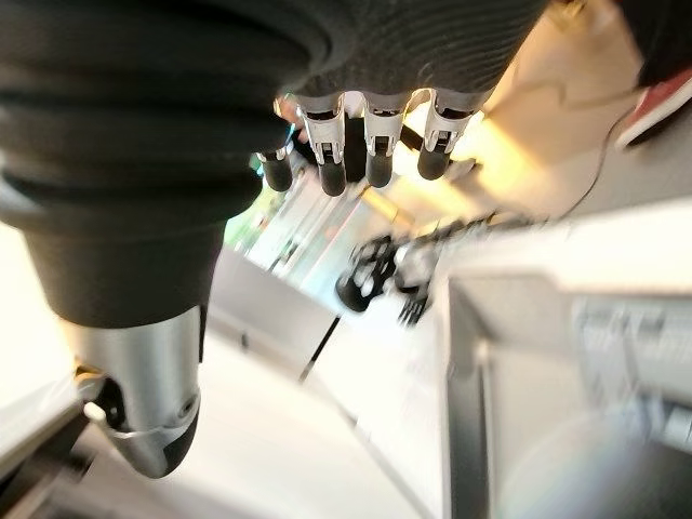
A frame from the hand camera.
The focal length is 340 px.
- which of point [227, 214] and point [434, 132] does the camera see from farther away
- Point [434, 132]
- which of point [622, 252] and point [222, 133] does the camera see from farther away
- Point [622, 252]
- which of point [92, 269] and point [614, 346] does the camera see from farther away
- Point [614, 346]
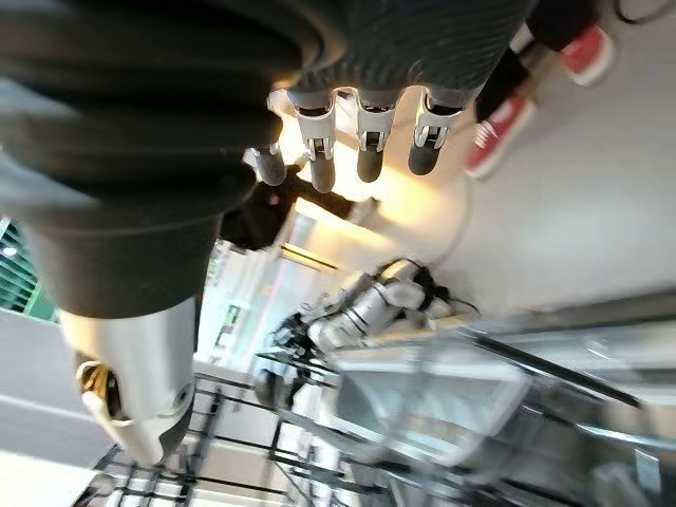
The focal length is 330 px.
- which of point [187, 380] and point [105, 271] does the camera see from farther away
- Point [187, 380]
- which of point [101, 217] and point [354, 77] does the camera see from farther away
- Point [354, 77]
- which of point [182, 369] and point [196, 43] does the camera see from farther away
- Point [182, 369]
